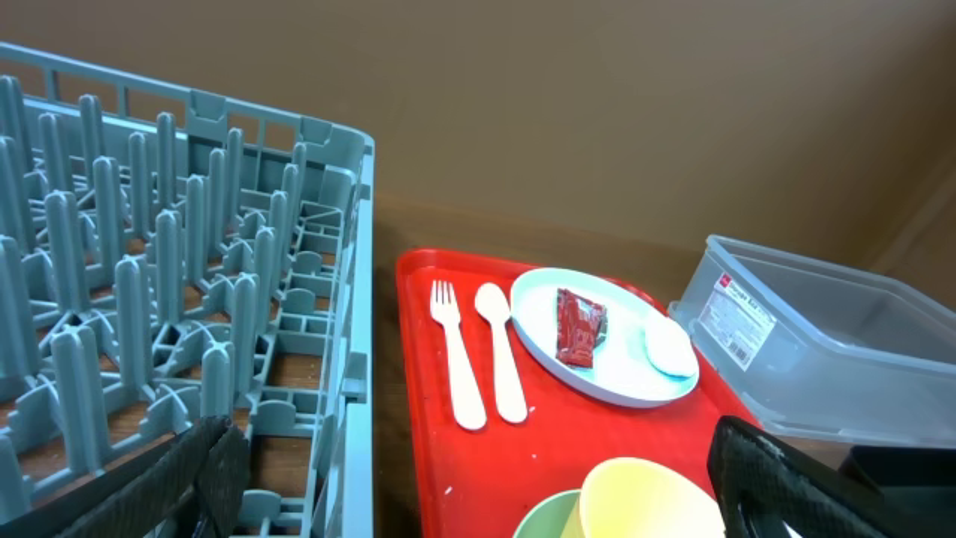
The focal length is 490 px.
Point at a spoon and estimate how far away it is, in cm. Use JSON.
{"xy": [493, 307], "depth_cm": 43.5}
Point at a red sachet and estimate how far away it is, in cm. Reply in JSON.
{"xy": [583, 314], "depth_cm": 46.6}
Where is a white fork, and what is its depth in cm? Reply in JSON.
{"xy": [463, 386], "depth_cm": 34.7}
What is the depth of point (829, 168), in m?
0.747
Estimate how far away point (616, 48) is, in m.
0.573
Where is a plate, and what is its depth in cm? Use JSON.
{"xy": [622, 381], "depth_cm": 41.1}
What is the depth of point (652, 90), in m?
0.612
